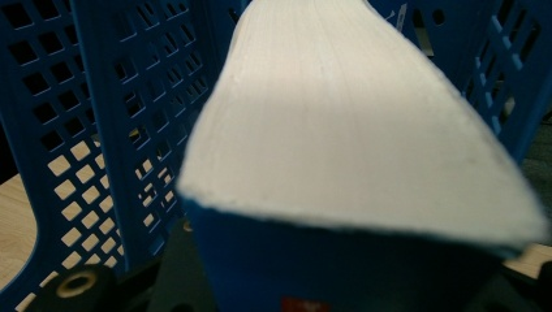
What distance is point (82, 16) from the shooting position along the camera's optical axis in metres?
0.110

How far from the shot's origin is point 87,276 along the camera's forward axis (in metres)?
0.066

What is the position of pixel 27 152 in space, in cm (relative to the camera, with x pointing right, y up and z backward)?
(-15.8, 0.2, -18.0)

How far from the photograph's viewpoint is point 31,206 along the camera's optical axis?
0.189 meters

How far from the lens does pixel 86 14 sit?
111 mm

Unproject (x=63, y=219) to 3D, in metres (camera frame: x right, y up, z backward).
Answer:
(-0.156, -0.047, -0.206)

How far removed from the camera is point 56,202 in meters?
0.200

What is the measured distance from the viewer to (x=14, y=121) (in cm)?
17.2

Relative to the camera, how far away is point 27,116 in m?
0.177

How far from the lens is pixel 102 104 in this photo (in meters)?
0.129

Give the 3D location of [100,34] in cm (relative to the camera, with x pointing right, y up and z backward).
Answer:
(-7.6, 5.3, -12.2)

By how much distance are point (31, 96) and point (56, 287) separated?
0.168 m

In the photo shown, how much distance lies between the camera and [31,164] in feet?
0.598
